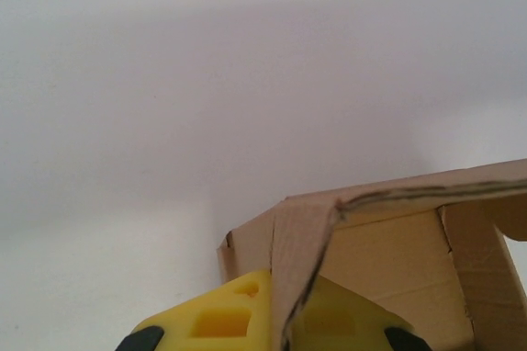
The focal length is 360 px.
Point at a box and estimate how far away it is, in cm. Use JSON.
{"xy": [415, 243], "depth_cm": 22.4}
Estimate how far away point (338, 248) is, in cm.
21.4
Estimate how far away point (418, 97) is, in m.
0.253
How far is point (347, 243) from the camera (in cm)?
21.6
